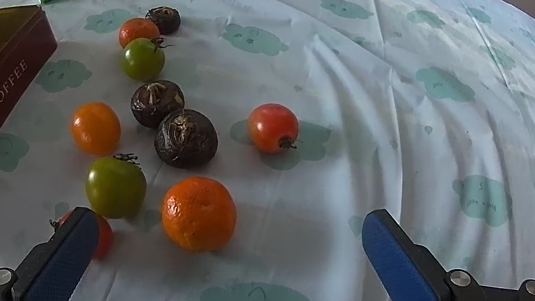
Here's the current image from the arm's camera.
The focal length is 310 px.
In order to be centred horizontally, the green tomato located at (116, 181) would have to be shifted to the right.
Looking at the image, the green tomato located at (116, 181) is positioned relative to the small red tomato located at (272, 124) in this vertical direction: down.
The photo shows the small red tomato located at (272, 124), relative to the green tomato located at (116, 181), on the right.
